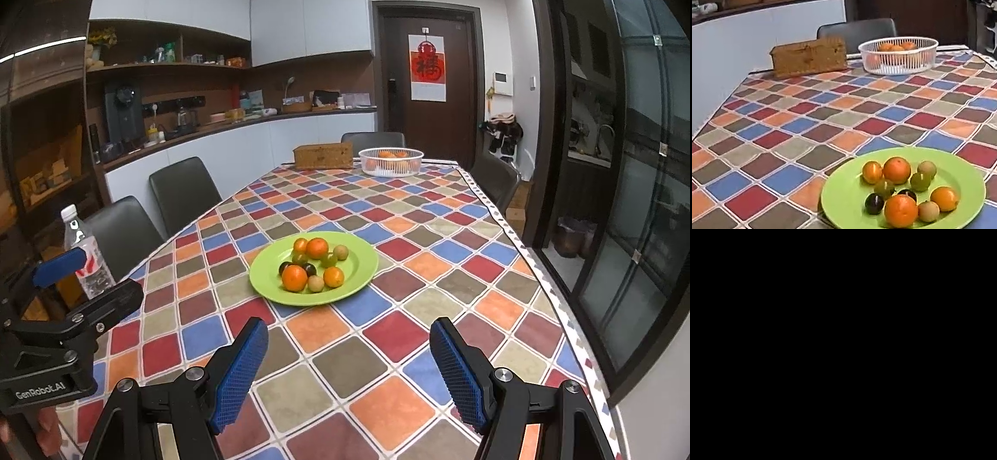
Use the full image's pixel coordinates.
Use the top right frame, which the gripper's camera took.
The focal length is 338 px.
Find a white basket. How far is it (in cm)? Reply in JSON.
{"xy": [898, 57], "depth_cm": 96.6}
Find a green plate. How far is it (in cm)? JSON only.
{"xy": [843, 205], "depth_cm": 43.6}
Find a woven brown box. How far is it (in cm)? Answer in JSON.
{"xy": [809, 57], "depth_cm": 108.4}
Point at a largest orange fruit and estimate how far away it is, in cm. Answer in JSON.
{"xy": [901, 210], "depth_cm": 38.1}
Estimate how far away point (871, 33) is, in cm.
144.7
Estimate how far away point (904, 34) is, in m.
2.57
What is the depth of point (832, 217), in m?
0.40
